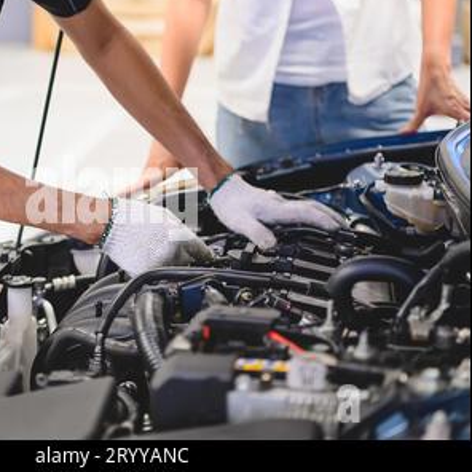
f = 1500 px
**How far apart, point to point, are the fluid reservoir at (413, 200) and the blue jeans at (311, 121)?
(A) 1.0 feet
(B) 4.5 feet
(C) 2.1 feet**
C

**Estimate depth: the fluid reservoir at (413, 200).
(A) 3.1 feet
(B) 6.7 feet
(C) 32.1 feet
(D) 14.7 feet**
B

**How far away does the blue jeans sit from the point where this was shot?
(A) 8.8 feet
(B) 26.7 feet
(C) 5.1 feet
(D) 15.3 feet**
A

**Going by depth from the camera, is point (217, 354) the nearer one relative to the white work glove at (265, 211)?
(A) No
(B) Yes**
B

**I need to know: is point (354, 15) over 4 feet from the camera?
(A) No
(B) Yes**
B

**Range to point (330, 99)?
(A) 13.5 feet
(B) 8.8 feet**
B

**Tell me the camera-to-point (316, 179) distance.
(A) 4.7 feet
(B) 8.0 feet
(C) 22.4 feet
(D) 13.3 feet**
B

